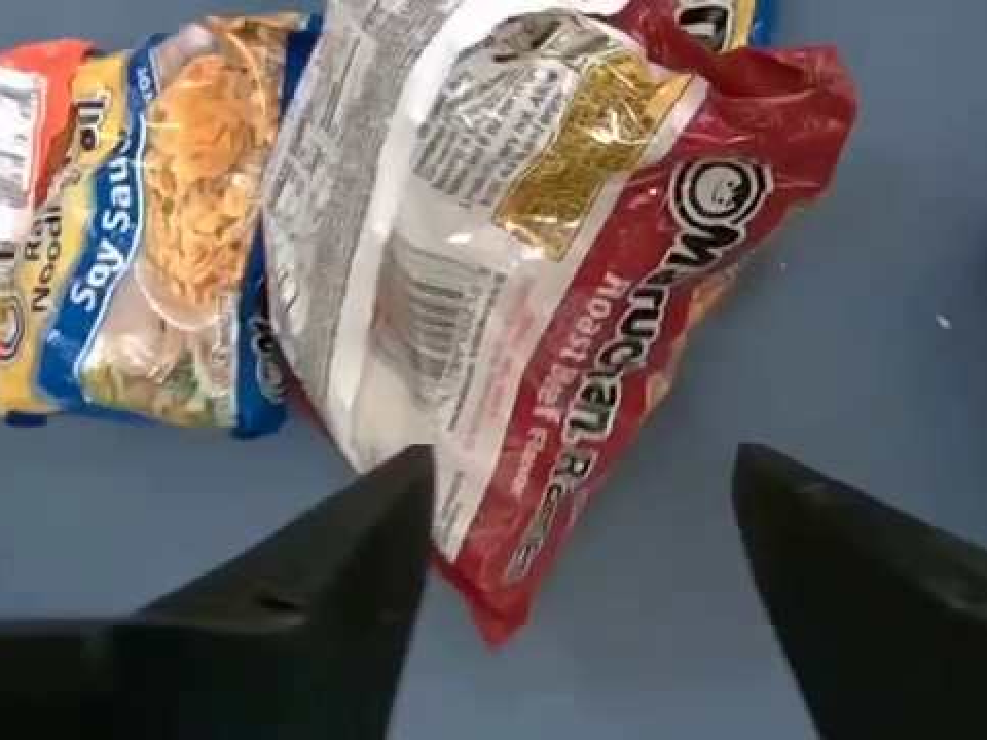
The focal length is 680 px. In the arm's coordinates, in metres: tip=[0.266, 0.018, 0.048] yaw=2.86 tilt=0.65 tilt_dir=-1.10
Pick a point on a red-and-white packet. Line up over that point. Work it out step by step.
Red-and-white packet: at (521, 268)
Where the gripper would land: (691, 467)
Error right in the picture ≈ -0.016 m
Error up in the picture ≈ 0.037 m
Picture right, in the arm's axes = (cos(yaw), sin(yaw)) = (cos(2.86), sin(2.86)) = (-0.961, 0.278)
Picture up, in the arm's axes = (-sin(yaw), cos(yaw)) = (-0.278, -0.961)
Move = error right × picture right + error up × picture up = -0.016 × (-0.961, 0.278) + 0.037 × (-0.278, -0.961) = (0.005, -0.040) m
Goal = tip + move = (0.266, 0.018) + (0.005, -0.040) = (0.271, -0.022) m
Length of the move = √(0.005² + (-0.040)²) = 0.040 m
Lined up before the move (within 0.02 m)? 0.040 ≥ 0.02, so no
